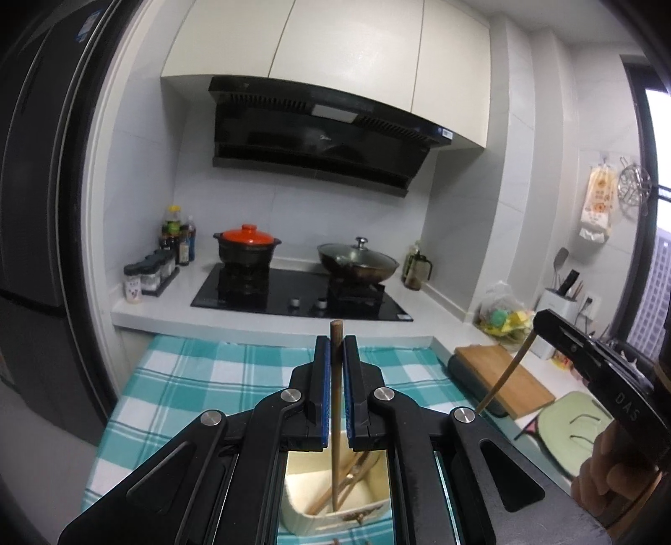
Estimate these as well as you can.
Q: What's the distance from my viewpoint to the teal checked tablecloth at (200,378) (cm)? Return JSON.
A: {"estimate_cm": 50.4}
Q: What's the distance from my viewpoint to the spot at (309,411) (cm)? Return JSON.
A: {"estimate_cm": 7.3}
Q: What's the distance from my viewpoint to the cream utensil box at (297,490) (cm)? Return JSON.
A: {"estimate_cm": 30.9}
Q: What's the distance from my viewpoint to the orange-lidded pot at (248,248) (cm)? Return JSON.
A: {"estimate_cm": 80.9}
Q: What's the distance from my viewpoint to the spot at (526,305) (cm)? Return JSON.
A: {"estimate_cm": 81.6}
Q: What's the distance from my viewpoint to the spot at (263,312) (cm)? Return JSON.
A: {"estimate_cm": 75.0}
